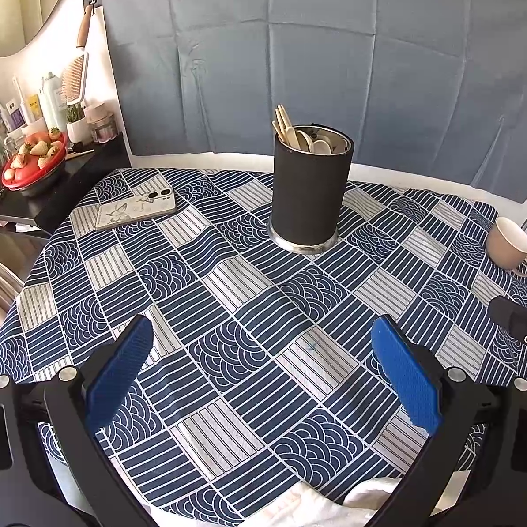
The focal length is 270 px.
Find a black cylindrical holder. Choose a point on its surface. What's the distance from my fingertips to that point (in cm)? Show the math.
Where the fingertips would meet: at (260, 311), depth ≈ 13.1 cm
Black cylindrical holder: at (309, 183), depth ≈ 33.4 cm
Ahead = object depth − fingertip depth = 33.4 − 13.1 = 20.3 cm
Right of the fingertips ≈ 6.2 cm
Down from the fingertips ≈ -10.7 cm
Straight-line distance = √(ahead² + right² + down²) = √(20.3² + 6.2² + (-10.7)²) = 23.8 cm
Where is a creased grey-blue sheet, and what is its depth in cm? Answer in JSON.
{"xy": [437, 59], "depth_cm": 37.4}
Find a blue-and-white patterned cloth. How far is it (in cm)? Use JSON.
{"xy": [260, 388], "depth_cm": 26.8}
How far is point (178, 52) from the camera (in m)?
0.459
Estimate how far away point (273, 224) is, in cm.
42.9
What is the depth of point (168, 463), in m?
0.198
